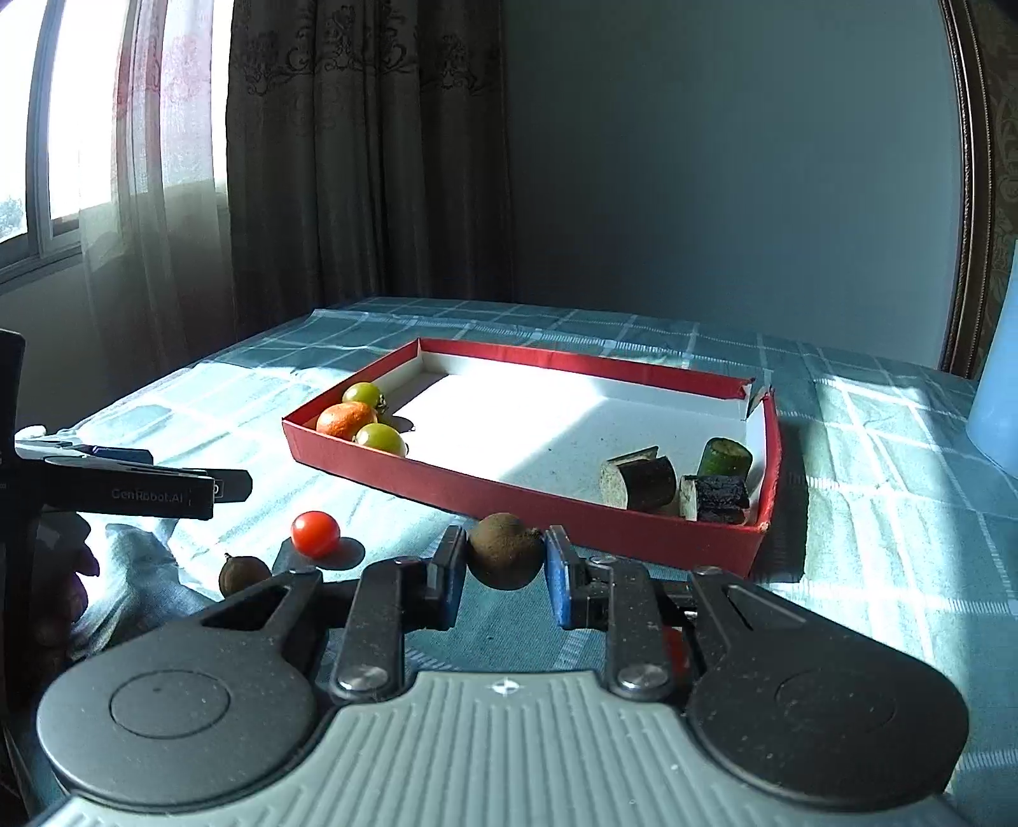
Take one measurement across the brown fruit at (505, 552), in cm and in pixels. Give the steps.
Actual size ≈ 2.2 cm
Endpoints: (505, 513), (505, 590)
Size in the image = 590 - 513 = 77 px
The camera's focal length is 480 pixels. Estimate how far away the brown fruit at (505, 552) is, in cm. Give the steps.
Depth = focal length × actual size / size in the image = 480 × 2.2 / 77 = 13.7 cm
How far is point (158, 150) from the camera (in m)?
0.643
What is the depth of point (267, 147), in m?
0.829
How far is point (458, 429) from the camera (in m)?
0.364
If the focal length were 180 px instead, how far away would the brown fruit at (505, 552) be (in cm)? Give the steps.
Depth = focal length × actual size / size in the image = 180 × 2.2 / 77 = 5.1 cm
